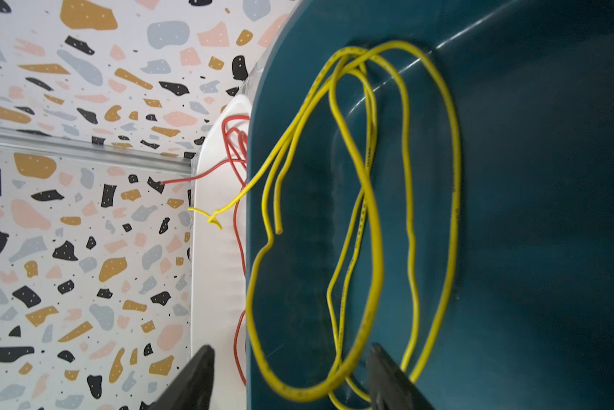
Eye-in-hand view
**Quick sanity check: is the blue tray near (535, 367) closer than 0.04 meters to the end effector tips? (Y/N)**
N.

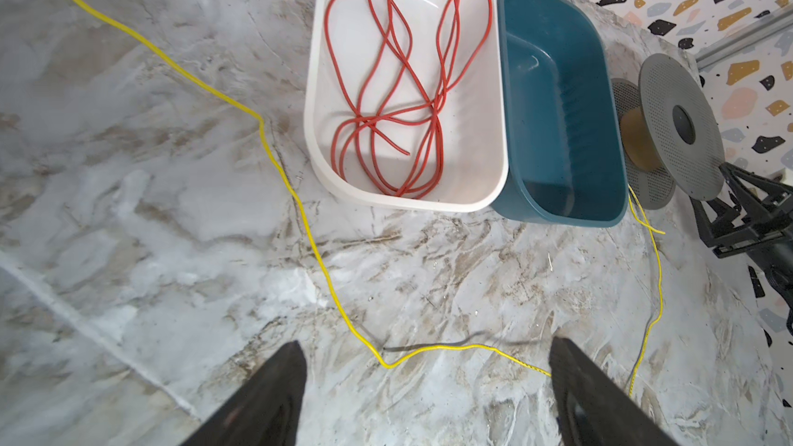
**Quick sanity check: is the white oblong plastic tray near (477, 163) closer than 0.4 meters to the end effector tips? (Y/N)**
Y.

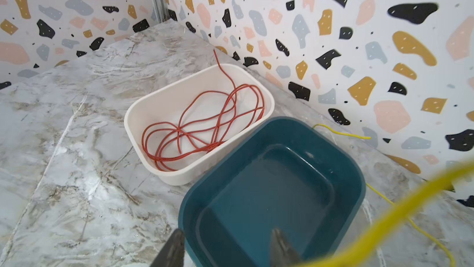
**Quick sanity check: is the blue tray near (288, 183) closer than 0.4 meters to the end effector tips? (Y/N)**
Y.

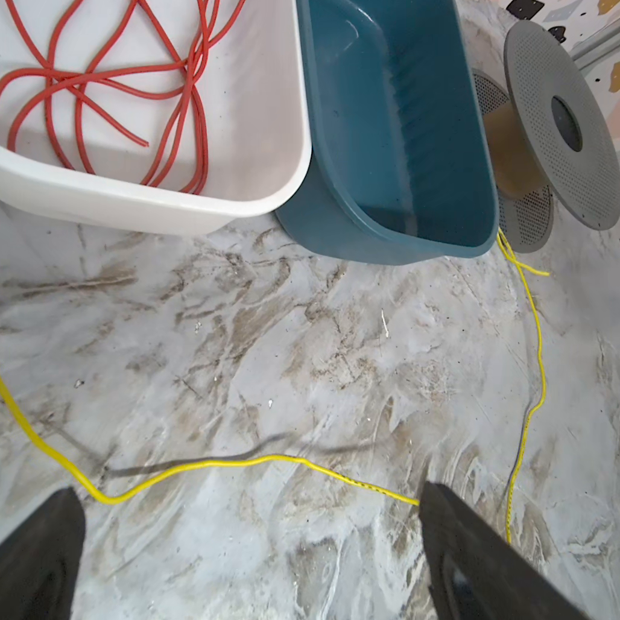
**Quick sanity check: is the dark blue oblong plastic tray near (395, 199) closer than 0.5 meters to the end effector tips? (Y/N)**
Y.

